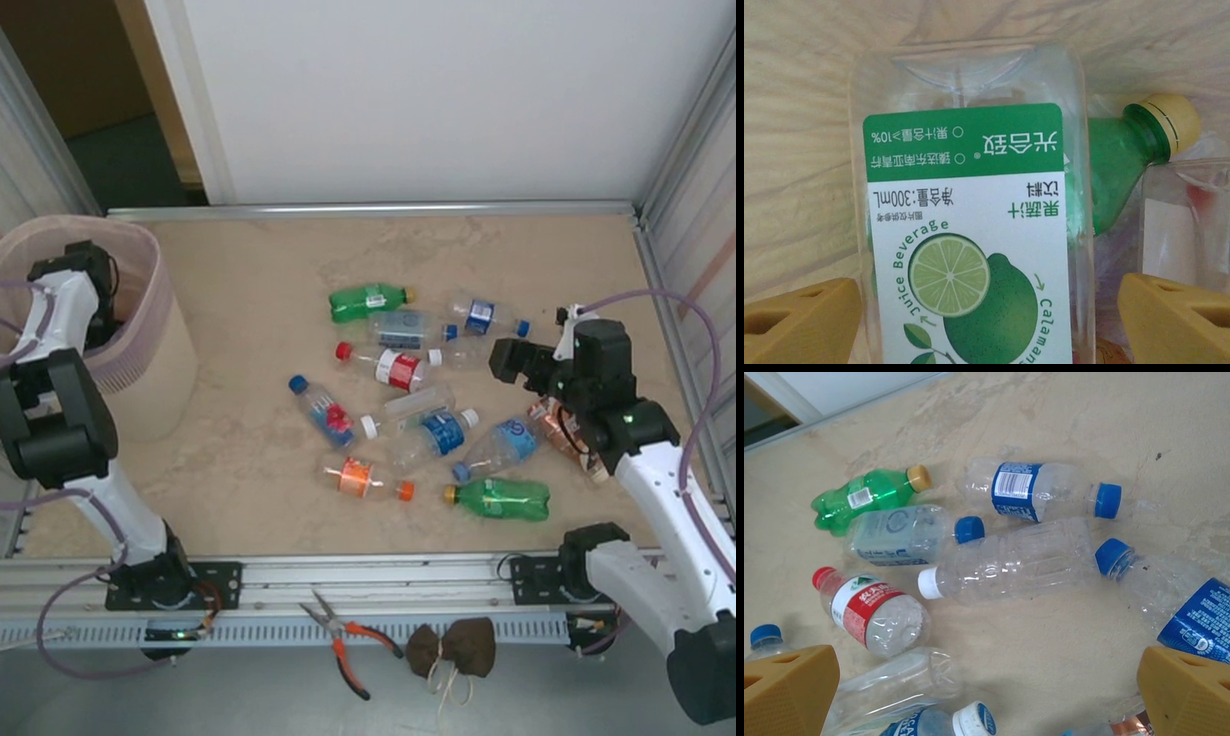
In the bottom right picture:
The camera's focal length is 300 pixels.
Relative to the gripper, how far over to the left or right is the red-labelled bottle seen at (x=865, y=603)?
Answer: 111 mm to the left
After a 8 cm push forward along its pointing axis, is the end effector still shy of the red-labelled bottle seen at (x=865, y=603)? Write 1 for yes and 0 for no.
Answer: 1
